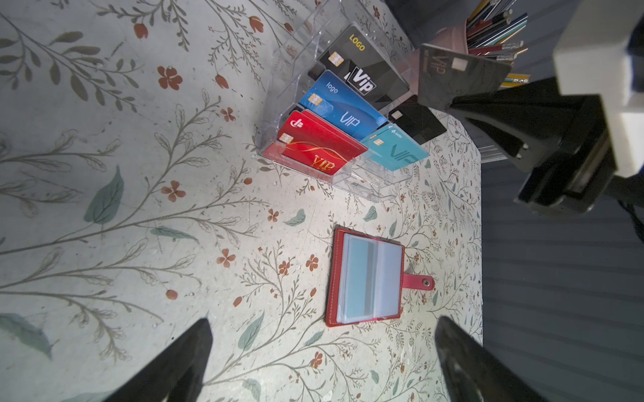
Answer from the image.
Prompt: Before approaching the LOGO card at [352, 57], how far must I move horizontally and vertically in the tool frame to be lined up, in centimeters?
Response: right 2.8 centimeters, up 10.3 centimeters

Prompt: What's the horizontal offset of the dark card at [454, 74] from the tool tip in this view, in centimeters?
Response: right 9.8 centimeters

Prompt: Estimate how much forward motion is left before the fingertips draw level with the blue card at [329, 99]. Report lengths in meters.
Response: 0.156 meters

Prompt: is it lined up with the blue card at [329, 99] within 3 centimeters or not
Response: no

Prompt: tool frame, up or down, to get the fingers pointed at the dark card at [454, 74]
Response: up

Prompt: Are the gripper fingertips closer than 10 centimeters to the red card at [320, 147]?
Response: no

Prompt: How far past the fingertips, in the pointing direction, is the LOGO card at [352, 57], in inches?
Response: 6.2 inches

